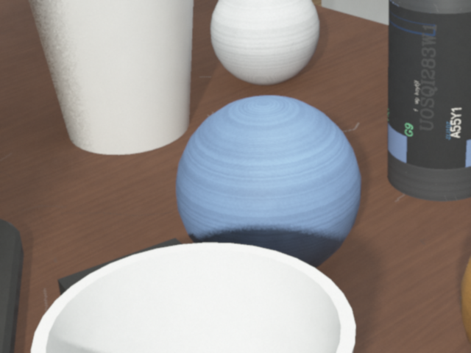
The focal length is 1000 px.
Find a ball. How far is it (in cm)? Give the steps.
Location: (269, 179)
Opposite edges: (181, 158), (360, 194)
Size in the image = sqrt((360 - 181)^2 + (194 - 158)^2) = 183 px
Actual size: about 6.4 cm
Depth = focal length * actual size / size in the image = 1000 * 6.4 / 183 = 35.0 cm
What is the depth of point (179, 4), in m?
0.443
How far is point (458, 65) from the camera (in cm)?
38.1
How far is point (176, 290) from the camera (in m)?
0.245
